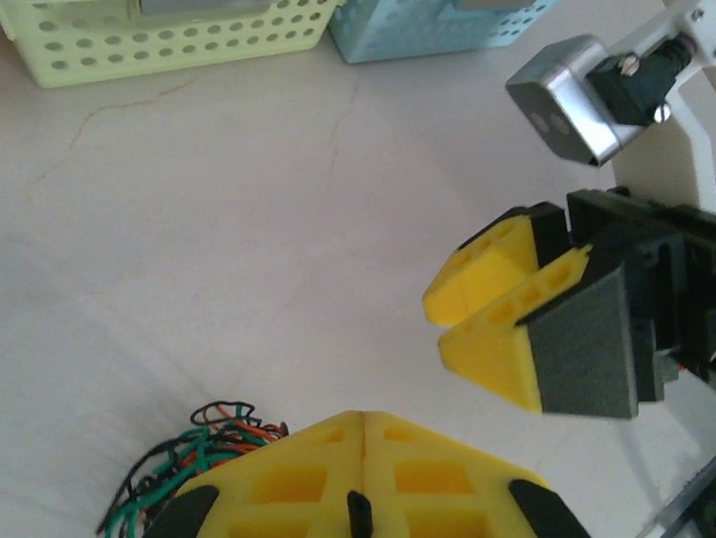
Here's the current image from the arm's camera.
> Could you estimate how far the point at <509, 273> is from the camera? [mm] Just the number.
212
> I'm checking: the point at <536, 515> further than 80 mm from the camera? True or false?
false
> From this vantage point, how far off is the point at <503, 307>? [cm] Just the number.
16.4
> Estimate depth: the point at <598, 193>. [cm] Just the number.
19.6
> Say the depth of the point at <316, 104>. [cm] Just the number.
33.8
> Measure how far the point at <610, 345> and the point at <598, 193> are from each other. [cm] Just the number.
7.8
